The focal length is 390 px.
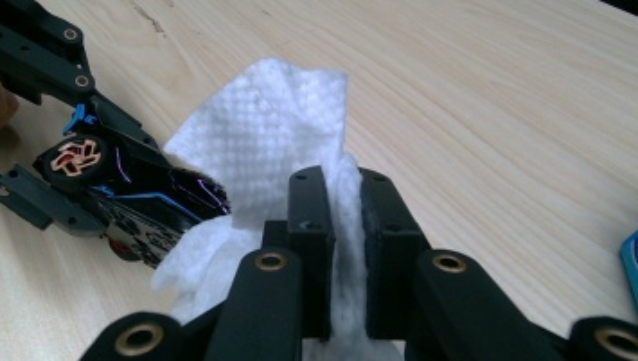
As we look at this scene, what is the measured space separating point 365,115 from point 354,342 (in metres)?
0.18

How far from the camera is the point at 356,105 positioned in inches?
9.97

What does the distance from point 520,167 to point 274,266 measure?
0.674ft

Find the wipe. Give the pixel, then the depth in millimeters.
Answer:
(277, 124), 99 millimeters

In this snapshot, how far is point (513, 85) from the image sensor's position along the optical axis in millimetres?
276

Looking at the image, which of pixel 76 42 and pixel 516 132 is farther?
pixel 516 132

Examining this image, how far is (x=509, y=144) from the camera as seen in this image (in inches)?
9.47

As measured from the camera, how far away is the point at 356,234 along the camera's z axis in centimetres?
8.7

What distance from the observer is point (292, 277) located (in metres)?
0.06

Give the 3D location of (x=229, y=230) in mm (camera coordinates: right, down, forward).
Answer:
(-27, 15, 116)

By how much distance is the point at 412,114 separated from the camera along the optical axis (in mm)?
252

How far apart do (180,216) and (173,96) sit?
0.14 metres

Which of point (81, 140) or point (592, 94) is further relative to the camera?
point (592, 94)

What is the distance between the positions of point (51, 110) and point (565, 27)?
15.32 inches

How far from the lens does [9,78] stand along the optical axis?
0.567 ft

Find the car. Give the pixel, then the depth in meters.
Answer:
(133, 191), 0.136 meters

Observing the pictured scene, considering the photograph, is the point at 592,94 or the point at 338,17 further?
the point at 338,17

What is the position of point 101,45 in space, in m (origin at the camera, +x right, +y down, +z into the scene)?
(-0.160, -0.099, 0.275)

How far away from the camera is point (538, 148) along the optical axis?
0.24 meters
